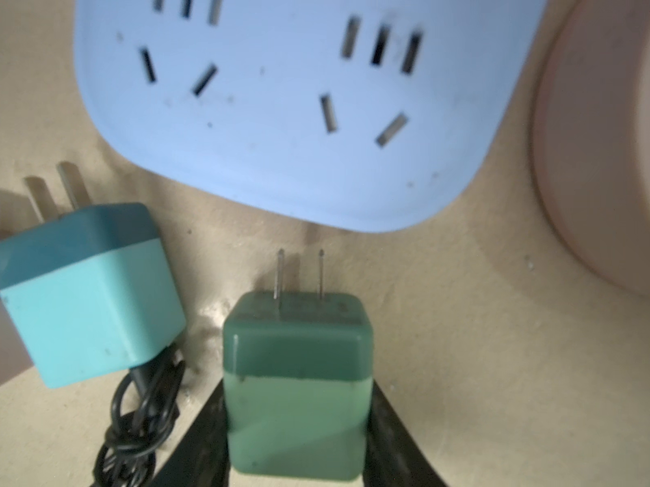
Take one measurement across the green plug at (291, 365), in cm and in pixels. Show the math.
True size ≈ 3.9 cm
Edge pixels: (223, 365), (372, 365)
Size in pixels = 372 - 223 = 149 px
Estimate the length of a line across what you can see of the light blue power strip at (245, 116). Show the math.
True size ≈ 9.2 cm
Edge pixels: (89, 116), (502, 116)
Size in pixels = 502 - 89 = 413 px
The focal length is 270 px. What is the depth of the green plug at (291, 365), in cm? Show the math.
Depth = focal length · true size / size in pixels = 270 · 3.9 / 149 = 7.1 cm
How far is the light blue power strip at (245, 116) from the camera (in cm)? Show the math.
Depth = focal length · true size / size in pixels = 270 · 9.2 / 413 = 6.0 cm
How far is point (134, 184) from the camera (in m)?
0.10
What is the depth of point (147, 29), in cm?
6.0
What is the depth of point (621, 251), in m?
0.08
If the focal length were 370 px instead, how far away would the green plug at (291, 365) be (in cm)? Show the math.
Depth = focal length · true size / size in pixels = 370 · 3.9 / 149 = 9.7 cm
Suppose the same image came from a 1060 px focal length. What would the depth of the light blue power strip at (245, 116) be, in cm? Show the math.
Depth = focal length · true size / size in pixels = 1060 · 9.2 / 413 = 23.6 cm
